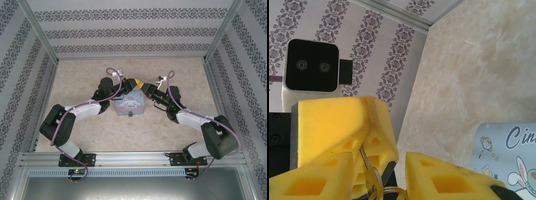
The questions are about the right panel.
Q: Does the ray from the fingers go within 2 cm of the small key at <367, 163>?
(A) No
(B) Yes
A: B
